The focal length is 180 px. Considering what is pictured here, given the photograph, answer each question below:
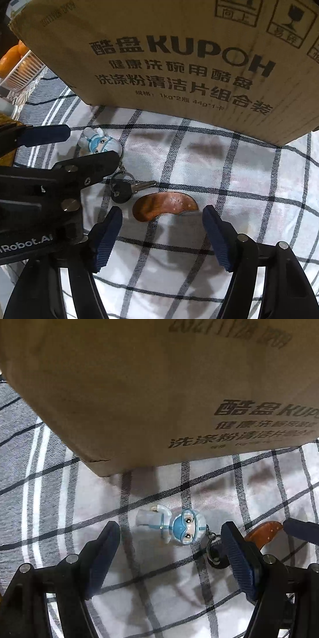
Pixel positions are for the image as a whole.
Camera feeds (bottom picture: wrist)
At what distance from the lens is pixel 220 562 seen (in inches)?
5.12

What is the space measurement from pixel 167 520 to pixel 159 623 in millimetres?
99

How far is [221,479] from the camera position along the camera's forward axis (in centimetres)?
15.1

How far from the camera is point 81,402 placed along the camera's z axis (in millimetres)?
47

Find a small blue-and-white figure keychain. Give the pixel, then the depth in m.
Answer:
[172,527], 0.119 m

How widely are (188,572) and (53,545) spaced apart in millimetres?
120

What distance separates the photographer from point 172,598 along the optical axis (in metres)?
0.126

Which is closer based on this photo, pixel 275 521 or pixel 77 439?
pixel 77 439

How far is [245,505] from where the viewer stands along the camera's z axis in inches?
5.83

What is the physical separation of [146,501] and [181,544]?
0.149 ft

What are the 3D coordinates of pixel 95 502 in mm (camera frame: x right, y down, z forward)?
(-54, 20, 139)

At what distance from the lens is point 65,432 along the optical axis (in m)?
0.062

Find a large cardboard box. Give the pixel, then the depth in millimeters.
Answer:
[172,368], 41 millimeters

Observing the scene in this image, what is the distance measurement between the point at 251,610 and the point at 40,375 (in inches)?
8.75

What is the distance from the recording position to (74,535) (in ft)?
0.433

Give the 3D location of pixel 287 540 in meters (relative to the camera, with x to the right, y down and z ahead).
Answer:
(0.134, 0.066, 0.143)

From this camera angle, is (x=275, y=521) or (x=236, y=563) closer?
(x=236, y=563)

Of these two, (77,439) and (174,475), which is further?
(174,475)

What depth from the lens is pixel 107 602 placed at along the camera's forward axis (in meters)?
0.121
